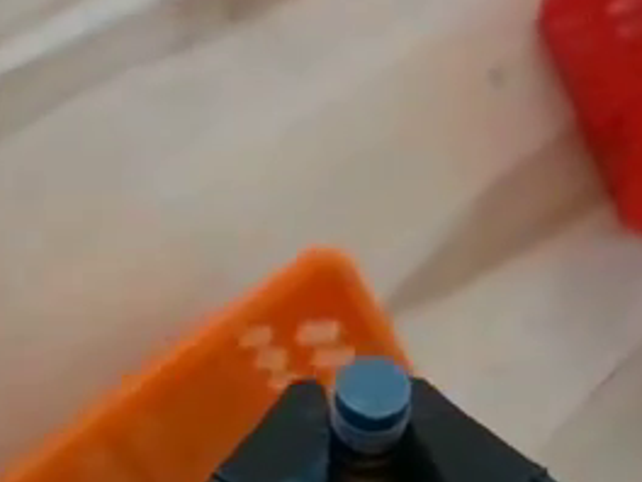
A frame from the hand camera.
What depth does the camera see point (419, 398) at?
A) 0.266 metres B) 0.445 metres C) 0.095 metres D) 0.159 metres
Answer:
C
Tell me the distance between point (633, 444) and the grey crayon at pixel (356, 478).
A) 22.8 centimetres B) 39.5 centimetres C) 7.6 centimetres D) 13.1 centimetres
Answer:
A
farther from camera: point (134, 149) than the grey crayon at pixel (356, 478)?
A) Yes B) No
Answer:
A
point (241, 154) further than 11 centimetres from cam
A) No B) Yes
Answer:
B
